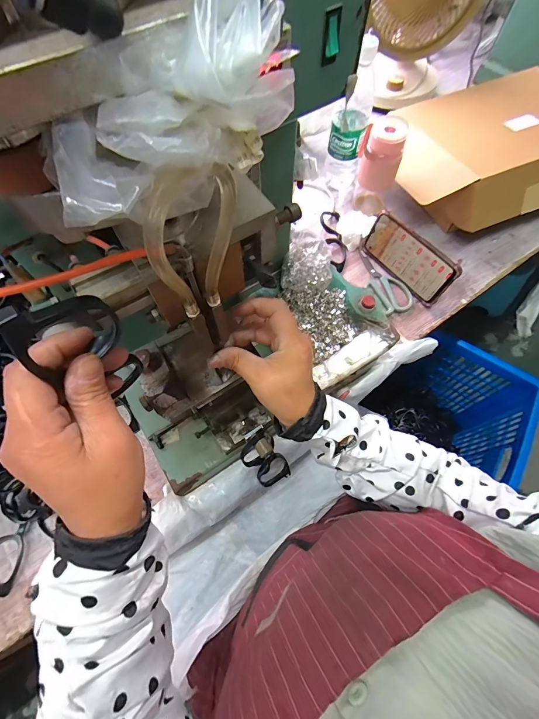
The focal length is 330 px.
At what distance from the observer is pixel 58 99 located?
0.102 m

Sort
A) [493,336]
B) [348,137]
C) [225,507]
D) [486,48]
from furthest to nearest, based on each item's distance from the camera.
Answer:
[493,336]
[486,48]
[348,137]
[225,507]

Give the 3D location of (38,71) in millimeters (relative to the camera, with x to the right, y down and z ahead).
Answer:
(-67, -84, 95)

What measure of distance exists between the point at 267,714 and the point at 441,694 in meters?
0.105

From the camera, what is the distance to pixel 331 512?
517mm

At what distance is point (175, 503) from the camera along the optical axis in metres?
0.413

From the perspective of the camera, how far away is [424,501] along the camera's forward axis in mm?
320

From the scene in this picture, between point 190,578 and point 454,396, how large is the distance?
98.4 centimetres

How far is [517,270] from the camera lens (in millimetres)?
1283

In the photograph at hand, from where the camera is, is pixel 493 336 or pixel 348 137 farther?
pixel 493 336

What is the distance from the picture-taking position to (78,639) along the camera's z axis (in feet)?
0.636

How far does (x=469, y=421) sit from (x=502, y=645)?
111.6cm

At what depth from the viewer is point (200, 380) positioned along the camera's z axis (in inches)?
12.16

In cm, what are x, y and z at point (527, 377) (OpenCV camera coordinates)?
(67.2, 4.6, 85.1)

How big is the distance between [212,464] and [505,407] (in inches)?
36.76

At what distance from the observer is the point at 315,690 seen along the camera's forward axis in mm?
198

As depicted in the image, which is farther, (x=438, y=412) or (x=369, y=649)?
(x=438, y=412)

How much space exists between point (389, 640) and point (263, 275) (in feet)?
1.201

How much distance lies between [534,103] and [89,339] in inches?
42.25

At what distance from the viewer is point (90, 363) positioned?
177 millimetres

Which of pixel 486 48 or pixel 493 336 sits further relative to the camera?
pixel 493 336

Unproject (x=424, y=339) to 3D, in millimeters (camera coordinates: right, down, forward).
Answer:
(252, -32, 532)

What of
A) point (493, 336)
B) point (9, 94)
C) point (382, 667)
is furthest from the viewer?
point (493, 336)
